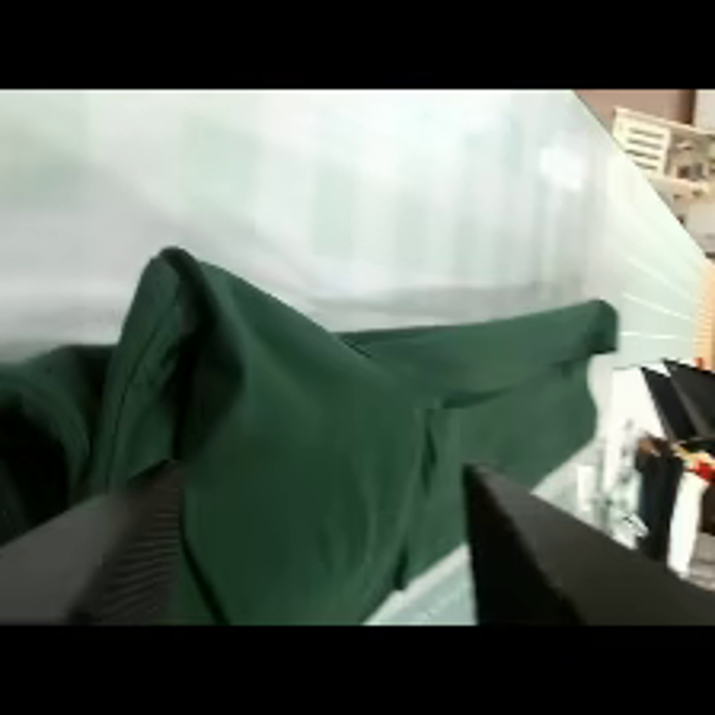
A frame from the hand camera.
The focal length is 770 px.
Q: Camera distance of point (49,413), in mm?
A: 206 mm.
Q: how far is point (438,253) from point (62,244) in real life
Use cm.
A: 26 cm.
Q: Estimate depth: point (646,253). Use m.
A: 1.01 m.
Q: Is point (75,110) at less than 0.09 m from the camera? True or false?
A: False.
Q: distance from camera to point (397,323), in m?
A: 0.39 m.
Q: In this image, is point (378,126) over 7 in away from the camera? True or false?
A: True.
